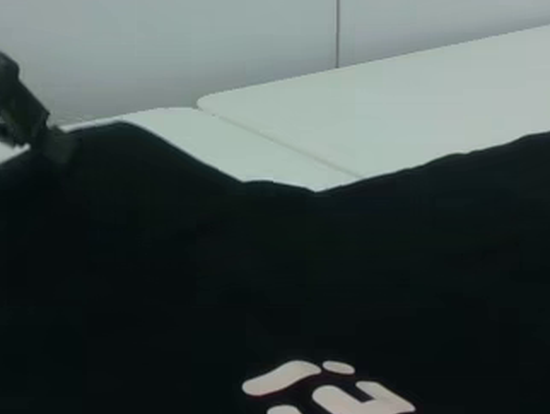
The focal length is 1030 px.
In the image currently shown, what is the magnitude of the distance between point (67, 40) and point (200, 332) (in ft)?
1.453

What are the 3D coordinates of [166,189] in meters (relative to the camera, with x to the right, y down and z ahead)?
(-0.067, -0.011, 0.634)

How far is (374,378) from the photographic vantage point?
442 millimetres

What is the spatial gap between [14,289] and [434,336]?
0.676 ft

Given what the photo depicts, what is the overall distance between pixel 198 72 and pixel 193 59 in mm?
14

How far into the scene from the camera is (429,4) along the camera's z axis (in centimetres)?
103.3

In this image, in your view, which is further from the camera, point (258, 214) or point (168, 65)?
point (168, 65)

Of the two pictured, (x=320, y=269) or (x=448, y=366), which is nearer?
(x=448, y=366)

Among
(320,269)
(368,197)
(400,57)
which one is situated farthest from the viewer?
(400,57)

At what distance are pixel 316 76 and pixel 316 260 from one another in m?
0.417

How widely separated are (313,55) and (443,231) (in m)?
0.425

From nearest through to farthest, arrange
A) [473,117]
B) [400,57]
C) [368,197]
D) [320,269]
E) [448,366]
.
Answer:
[448,366], [320,269], [368,197], [473,117], [400,57]

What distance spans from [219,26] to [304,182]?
293 mm

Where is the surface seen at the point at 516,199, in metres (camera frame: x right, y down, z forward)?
(0.145, -0.005, 0.638)

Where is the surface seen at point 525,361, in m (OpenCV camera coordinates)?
(0.107, 0.066, 0.458)

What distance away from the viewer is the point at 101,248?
562mm

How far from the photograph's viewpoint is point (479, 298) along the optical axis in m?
0.514

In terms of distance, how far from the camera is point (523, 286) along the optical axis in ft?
1.726

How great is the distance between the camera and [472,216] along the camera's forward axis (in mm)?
615

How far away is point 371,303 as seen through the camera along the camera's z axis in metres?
0.507

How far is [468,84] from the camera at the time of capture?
89.7 cm

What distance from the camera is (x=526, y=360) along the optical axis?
0.458 meters
